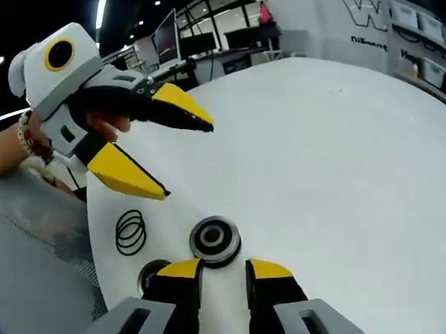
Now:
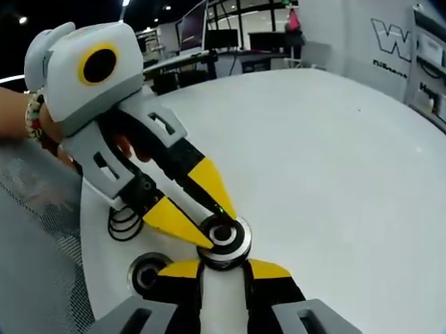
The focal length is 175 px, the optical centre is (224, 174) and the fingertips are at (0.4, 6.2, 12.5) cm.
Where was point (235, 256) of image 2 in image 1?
[225, 254]
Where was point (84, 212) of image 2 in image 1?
[93, 234]
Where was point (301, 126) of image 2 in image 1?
[283, 118]
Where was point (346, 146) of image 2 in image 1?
[330, 130]
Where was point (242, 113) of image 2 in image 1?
[224, 116]
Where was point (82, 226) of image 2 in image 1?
[92, 247]
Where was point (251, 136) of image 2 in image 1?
[235, 137]
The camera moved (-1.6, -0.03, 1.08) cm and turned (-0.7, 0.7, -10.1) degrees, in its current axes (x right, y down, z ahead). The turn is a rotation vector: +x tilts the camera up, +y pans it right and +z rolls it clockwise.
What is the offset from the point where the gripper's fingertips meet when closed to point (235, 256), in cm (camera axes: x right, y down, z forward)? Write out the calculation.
Match in image 1: (225, 254)
Lens distortion: small
Corrected for the turn = (225, 254) rotated by (0.7, -0.7, 10.1) degrees = (209, 250)
Disparity in x = 209 - 235 = -26 px
Pixels from centre = 209 - 224 = -15 px
Depth = (focal length * move right - pixels from centre * move ahead) / disparity = (175 * (-1.6) - (-15) * 1.08) / (-26) = (-280 - (-16.2)) / (-26) = -263.8 / (-26) = 10.1 cm
Right of the camera: about 0.7 cm
Down from the camera: about 5.1 cm
Offset = (right, down, depth) - fingertips = (0.7, 5.1, 10.1) - (0.4, 6.2, 12.5) = (0.3, -1.1, -2.4) cm
Would closing now pinch that exact spot? yes
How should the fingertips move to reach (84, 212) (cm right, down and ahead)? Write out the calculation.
Match in image 1: (93, 234)
Lens distortion: too large to triangulate
Depth: about 16.7 cm
Right of the camera: about -17.9 cm
Down from the camera: about 4.8 cm
Offset = (right, down, depth) - fingertips = (-17.9, 4.8, 16.7) - (0.4, 6.2, 12.5) = (-18.3, -1.4, 4.2) cm
Would closing now pinch that exact spot? no
